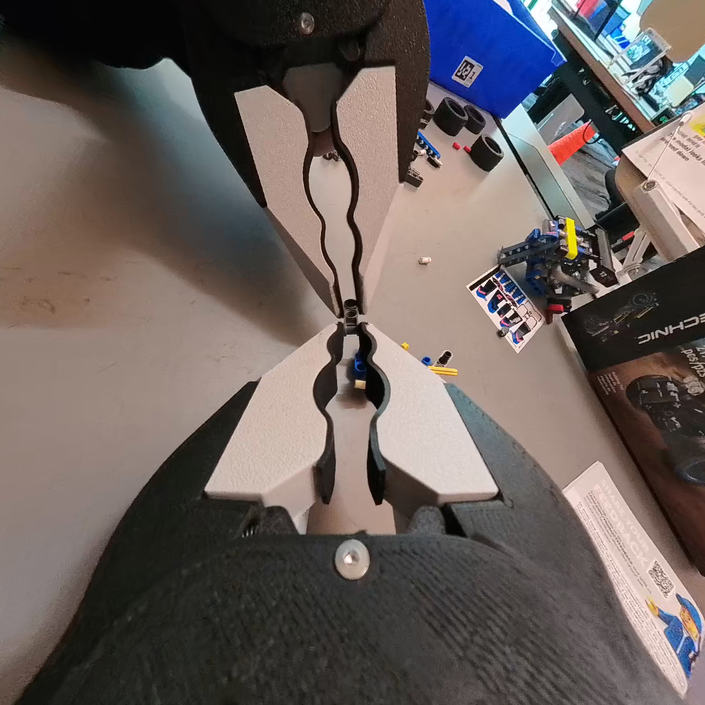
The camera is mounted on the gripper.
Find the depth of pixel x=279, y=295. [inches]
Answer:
7.4 in.
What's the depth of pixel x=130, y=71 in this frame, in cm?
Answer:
20.4 cm.
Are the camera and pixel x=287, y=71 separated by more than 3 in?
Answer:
Yes.
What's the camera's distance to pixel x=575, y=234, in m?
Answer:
0.298 m.
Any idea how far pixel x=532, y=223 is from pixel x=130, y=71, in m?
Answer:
0.459 m.
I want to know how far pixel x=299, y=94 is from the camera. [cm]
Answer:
13.4 cm.
